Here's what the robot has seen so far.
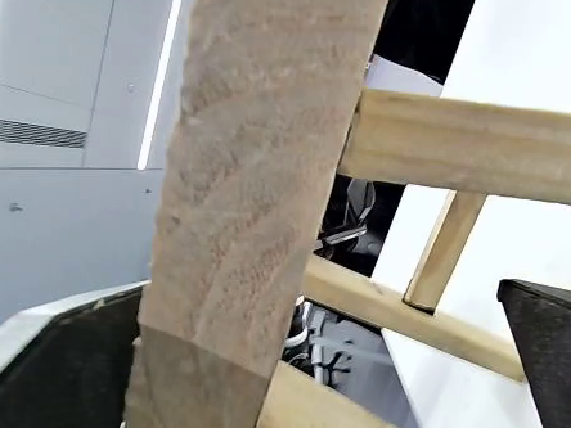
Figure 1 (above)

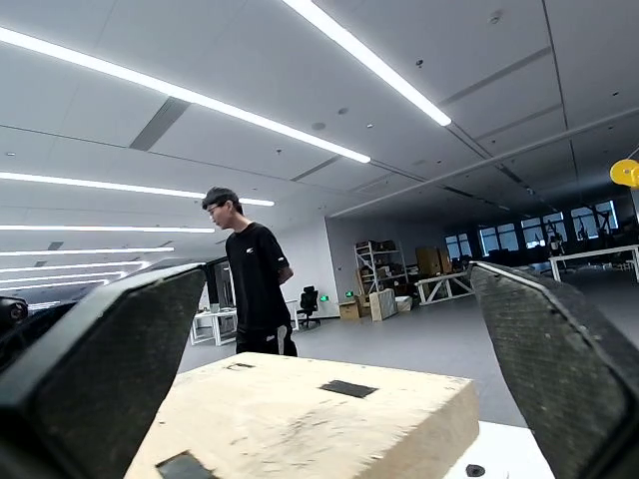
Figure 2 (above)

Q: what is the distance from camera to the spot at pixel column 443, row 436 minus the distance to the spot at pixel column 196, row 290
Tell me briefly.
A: Roughly 11.3 centimeters farther from the camera.
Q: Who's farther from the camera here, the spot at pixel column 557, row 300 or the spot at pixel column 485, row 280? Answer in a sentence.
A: The spot at pixel column 485, row 280 is deeper.
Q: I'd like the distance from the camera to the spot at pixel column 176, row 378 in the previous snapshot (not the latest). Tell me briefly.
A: Somewhere near 7.1 centimeters.
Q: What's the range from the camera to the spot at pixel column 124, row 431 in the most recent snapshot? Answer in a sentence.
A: The depth is 6.1 centimeters.
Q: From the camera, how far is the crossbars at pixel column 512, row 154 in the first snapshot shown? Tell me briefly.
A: Around 7.7 centimeters.
